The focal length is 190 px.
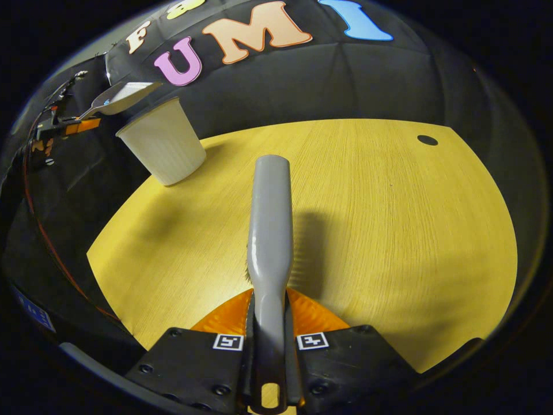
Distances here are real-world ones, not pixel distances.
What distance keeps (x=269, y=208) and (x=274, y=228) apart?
1.7 centimetres

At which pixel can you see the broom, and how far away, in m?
(271, 231), 0.120 m

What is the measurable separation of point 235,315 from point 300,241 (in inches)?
4.66

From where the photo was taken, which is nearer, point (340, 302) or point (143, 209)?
point (340, 302)

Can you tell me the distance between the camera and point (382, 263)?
14.8 centimetres

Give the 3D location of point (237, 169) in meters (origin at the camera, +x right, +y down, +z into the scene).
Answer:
(-0.075, -0.082, 0.342)

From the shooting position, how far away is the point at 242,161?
36.0 centimetres

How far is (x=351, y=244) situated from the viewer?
17.4cm

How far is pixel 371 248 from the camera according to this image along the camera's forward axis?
16.3 cm

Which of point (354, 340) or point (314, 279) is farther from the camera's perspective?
point (314, 279)

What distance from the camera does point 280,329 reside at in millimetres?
84

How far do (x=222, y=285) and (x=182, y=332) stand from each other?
12.0 cm

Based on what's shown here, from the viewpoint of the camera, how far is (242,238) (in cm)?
21.7

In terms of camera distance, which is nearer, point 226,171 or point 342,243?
point 342,243

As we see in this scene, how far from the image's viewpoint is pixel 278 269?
0.107m

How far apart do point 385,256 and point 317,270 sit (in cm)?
7.0

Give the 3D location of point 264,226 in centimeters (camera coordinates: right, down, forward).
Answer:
(-0.8, 1.4, 12.2)

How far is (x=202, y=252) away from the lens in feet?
0.712
